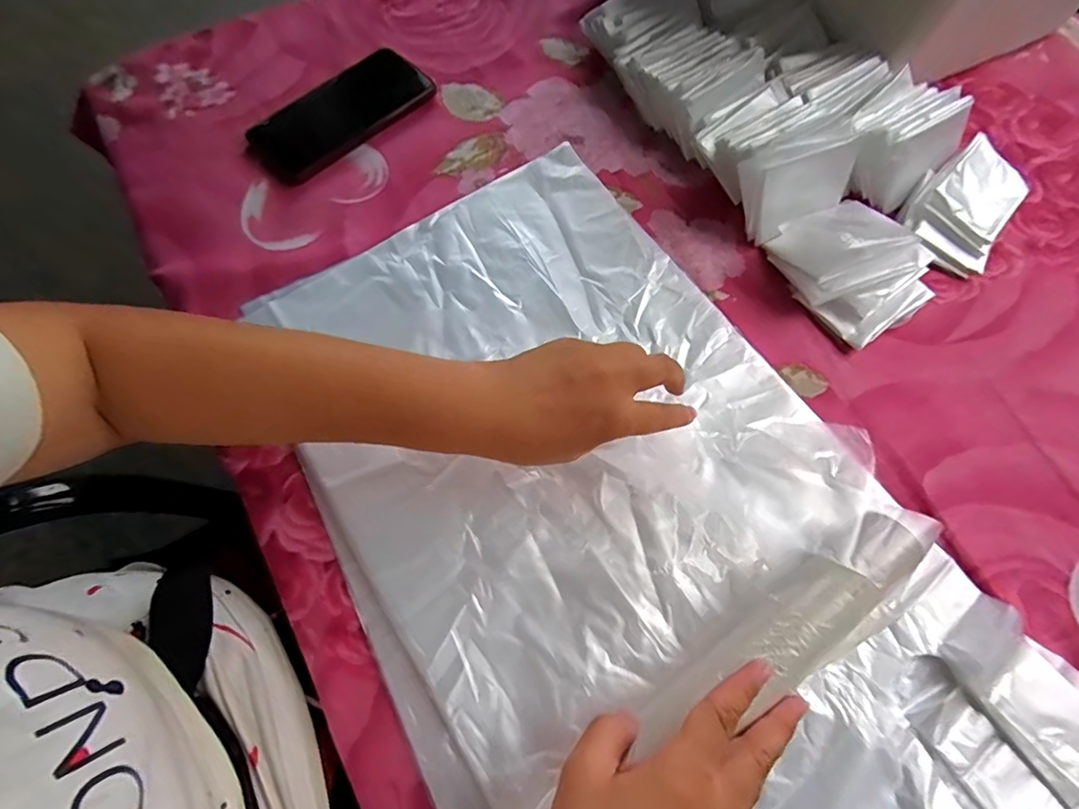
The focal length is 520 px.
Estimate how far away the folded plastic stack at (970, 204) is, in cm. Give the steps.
Edge pixels: (927, 249), (1015, 169)
True span across the line of sight ≈ 10.1 cm
Apparent span = √((1015 − 927)² + (249 − 169)²) = 119 px
Depth = focal length × true span ÷ apparent span = 520 × 10.1 ÷ 119 = 44.1 cm
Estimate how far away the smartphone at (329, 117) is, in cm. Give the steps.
Edge pixels: (261, 165), (414, 65)
True span across the line of sight ≈ 17.0 cm
Apparent span = √((414 − 261)² + (165 − 65)²) = 183 px
Depth = focal length × true span ÷ apparent span = 520 × 17.0 ÷ 183 = 48.3 cm
